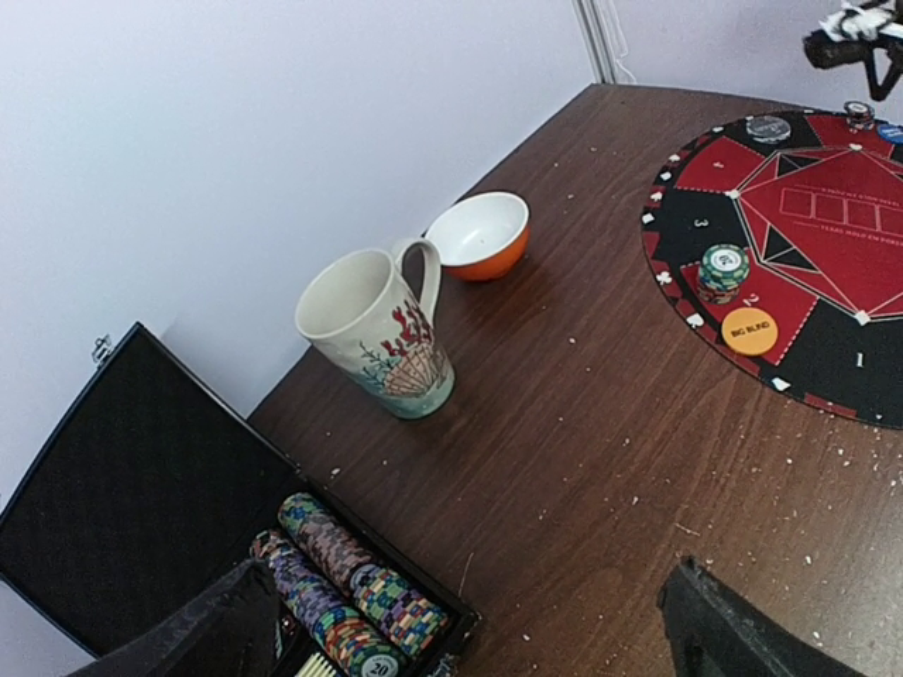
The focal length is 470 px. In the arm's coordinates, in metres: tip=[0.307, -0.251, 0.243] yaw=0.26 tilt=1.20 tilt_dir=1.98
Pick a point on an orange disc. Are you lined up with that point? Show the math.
Orange disc: at (748, 330)
Where the gripper would land if lowered straight down: (604, 657)
Error right in the picture: about 0.161 m
Error up in the picture: about 0.221 m
Picture right, in the arm's axes = (cos(yaw), sin(yaw)) = (cos(0.26), sin(0.26)) = (0.966, 0.257)
Picture up, in the arm's axes = (-sin(yaw), cos(yaw)) = (-0.257, 0.966)
Move = error right * picture right + error up * picture up = 0.161 * (0.966, 0.257) + 0.221 * (-0.257, 0.966) = (0.099, 0.255) m
New position = tip + move = (0.307, -0.251) + (0.099, 0.255) = (0.406, 0.004) m
Length of the move = sqrt(0.099^2 + 0.255^2) = 0.274 m
Lined up (within 0.02 m)? 0.274 >= 0.02, so no
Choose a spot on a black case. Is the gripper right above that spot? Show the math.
Black case: at (148, 492)
Where the gripper would land if lowered straight down: (604, 657)
Error right in the picture: about -0.354 m
Error up in the picture: about 0.113 m
Picture right, in the arm's axes = (cos(yaw), sin(yaw)) = (cos(0.26), sin(0.26)) = (0.966, 0.257)
Picture up, in the arm's axes = (-sin(yaw), cos(yaw)) = (-0.257, 0.966)
Move = error right * picture right + error up * picture up = -0.354 * (0.966, 0.257) + 0.113 * (-0.257, 0.966) = (-0.371, 0.018) m
New position = tip + move = (0.307, -0.251) + (-0.371, 0.018) = (-0.064, -0.233) m
Length of the move = sqrt((-0.371)^2 + 0.018^2) = 0.371 m
Lined up (within 0.02 m)? 0.371 >= 0.02, so no
